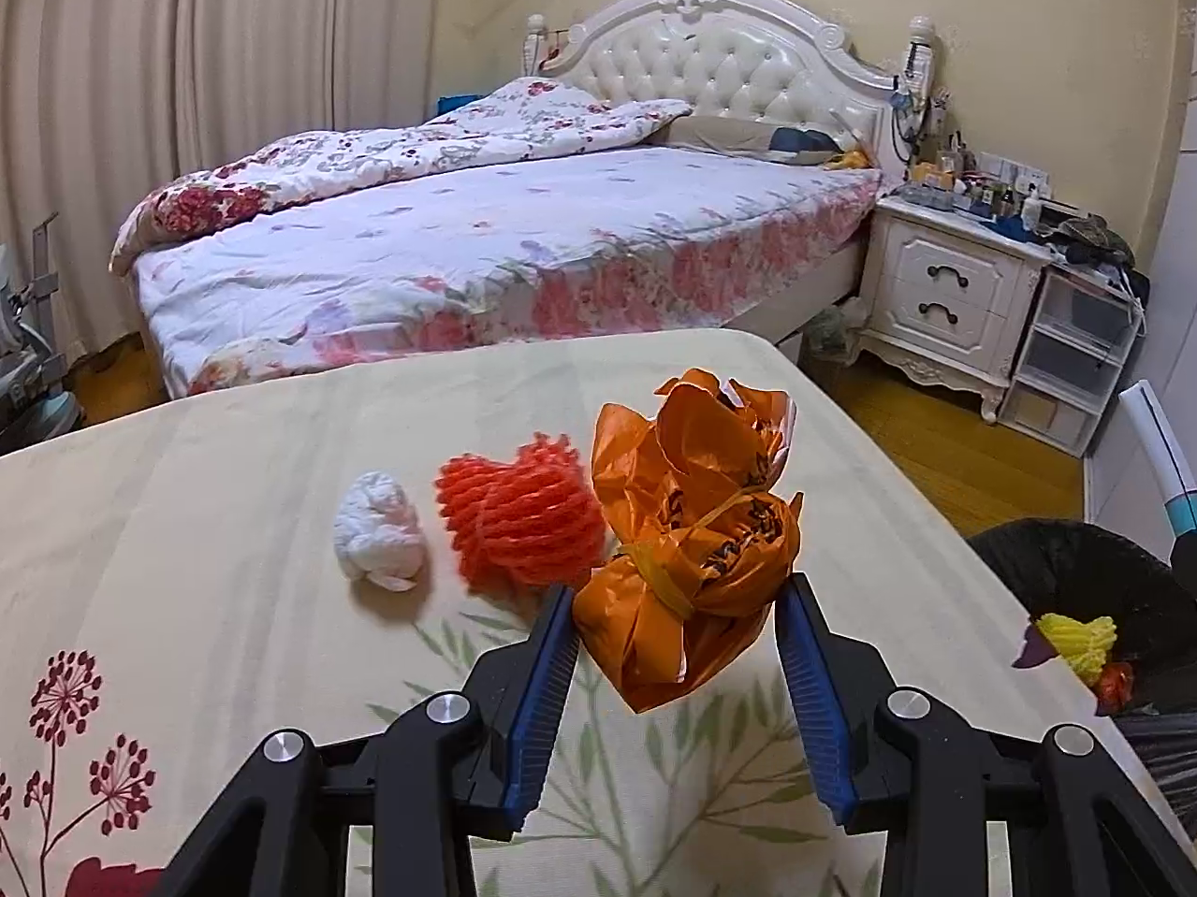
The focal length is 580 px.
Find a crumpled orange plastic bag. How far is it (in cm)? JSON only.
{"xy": [697, 539], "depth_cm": 10.5}
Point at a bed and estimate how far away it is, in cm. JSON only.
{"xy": [482, 239], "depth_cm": 65.7}
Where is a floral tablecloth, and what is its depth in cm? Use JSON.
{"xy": [201, 576], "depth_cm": 19.5}
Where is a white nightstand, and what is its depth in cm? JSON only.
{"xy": [950, 286], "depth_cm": 147.0}
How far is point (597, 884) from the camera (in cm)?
12.8
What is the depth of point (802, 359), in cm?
153.5
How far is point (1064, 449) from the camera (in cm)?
150.0
